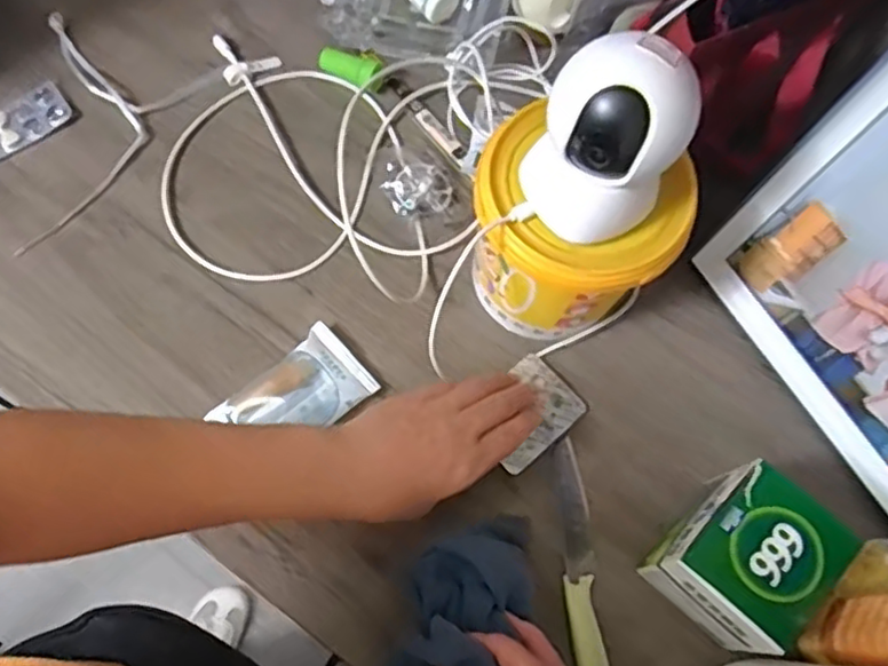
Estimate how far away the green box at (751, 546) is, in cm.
46.2
